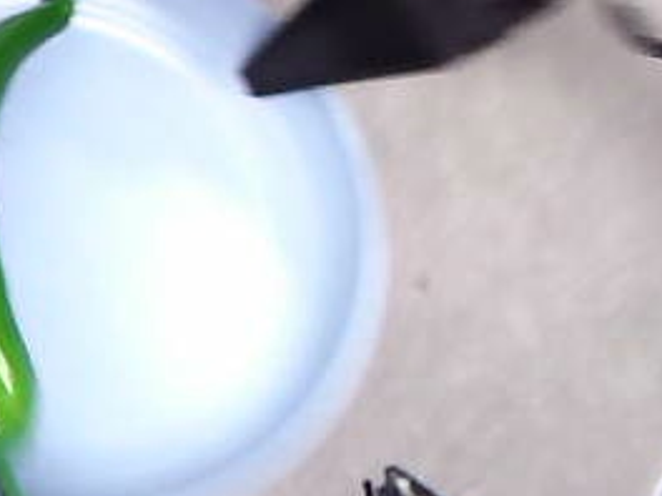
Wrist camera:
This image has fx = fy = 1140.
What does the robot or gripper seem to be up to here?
Possibly handling something at a plate

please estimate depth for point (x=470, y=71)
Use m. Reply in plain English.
Point (x=470, y=71) sits 0.572 m from the camera.

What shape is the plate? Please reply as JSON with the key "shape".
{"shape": "round"}

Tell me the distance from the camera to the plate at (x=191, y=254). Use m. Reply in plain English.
Along the camera's viewing axis, the plate at (x=191, y=254) is 0.421 m out.

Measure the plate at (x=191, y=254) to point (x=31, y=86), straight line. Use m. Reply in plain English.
The direct distance between the plate at (x=191, y=254) and point (x=31, y=86) works out to 0.085 m.

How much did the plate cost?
The photo can't show what the plate cost.

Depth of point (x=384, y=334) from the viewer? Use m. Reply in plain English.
The z-distance from the camera to point (x=384, y=334) is 0.479 m.

